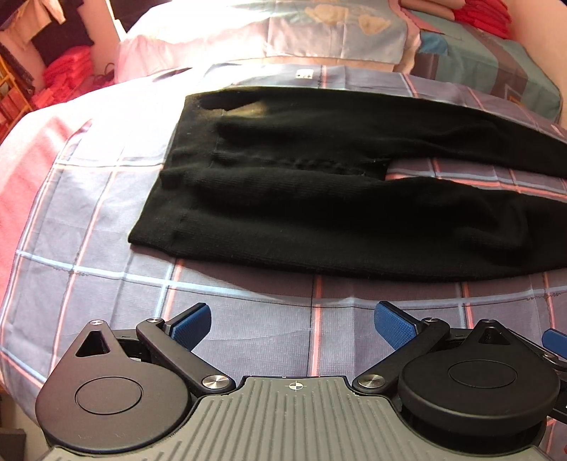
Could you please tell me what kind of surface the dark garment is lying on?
It is lying on a light grey cloth with a pattern of crossing stripes.

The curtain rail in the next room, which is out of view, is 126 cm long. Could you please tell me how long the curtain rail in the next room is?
126 cm

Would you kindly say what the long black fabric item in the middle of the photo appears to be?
It appears to be a pair of black trousers or leggings.

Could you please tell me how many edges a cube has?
12 edges

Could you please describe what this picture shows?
A black garment with long legs is spread out on a striped, checked cloth, with a dark two-fingered gripper in the foreground and more folded fabrics in the background.

Determine the additional camera distance of the checked bedspread located at (106,269) over the surface at (201,383).
~7.9 inches.

